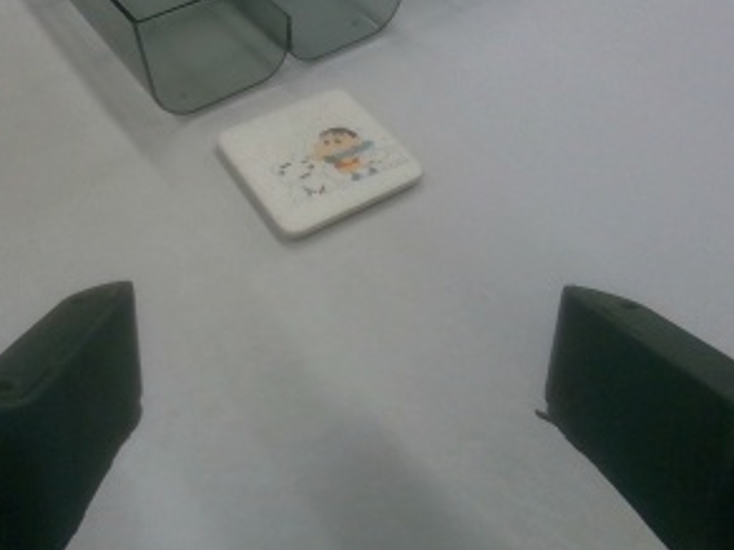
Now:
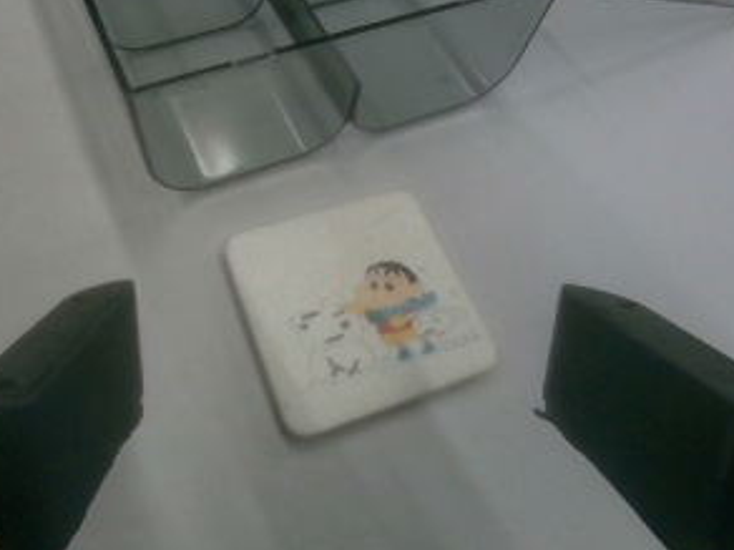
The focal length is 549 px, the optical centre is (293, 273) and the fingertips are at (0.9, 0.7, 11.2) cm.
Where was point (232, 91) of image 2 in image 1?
[201, 26]
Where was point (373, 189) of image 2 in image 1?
[315, 95]
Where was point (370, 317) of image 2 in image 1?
[328, 160]
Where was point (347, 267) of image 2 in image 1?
[305, 135]
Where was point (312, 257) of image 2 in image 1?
[279, 134]
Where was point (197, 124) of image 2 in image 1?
[182, 54]
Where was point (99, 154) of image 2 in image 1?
[111, 110]
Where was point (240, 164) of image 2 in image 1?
[216, 91]
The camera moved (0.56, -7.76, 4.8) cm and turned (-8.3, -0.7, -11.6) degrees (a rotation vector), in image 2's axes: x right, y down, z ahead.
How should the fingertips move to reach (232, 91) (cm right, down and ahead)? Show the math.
Match in image 1: (201, 26)
Lens distortion: small
With the camera's turn undone = (201, 26) rotated by (8.3, 0.7, 11.6) degrees = (265, -91)
Parallax in y = -91 - 91 = -182 px
Pixels from centre = -91 - 273 = -364 px
Depth = (focal length * move down - pixels from centre * move ahead) / parallax = (549 * (-7.76) - (-364) * 4.8) / (-182) = (-4260.24 - (-1747.2)) / (-182) = -2513.04 / (-182) = 13.8 cm
Right of the camera = (x - centre x) * depth / focal length = (232 - 293) * 13.8 / 549 = -1.5 cm
Down from the camera = (y - centre y) * depth / focal length = (91 - 273) * 13.8 / 549 = -4.6 cm
From the fingertips = (right, down, depth) - fingertips = (-1.5, -4.6, 13.8) - (0.9, 0.7, 11.2) = (-2.4, -5.3, 2.6) cm
If I closed now, would that point be between the fingertips? no
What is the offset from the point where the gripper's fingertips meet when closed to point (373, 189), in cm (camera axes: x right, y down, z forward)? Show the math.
Match in image 1: (315, 95)
Lens distortion: small
With the camera's turn undone = (315, 95) rotated by (8.3, 0.7, 11.6) degrees = (369, 12)
Parallax in y = 12 - 189 = -177 px
Pixels from centre = 12 - 273 = -261 px
Depth = (focal length * move down - pixels from centre * move ahead) / parallax = (549 * (-7.76) - (-261) * 4.8) / (-177) = (-4260.24 - (-1252.8)) / (-177) = -3007.44 / (-177) = 17.0 cm
Right of the camera = (x - centre x) * depth / focal length = (373 - 293) * 17.0 / 549 = 2.5 cm
Down from the camera = (y - centre y) * depth / focal length = (189 - 273) * 17.0 / 549 = -2.6 cm
From the fingertips = (right, down, depth) - fingertips = (2.5, -2.6, 17.0) - (0.9, 0.7, 11.2) = (1.6, -3.3, 5.8) cm
If I closed now, would that point be between the fingertips? no
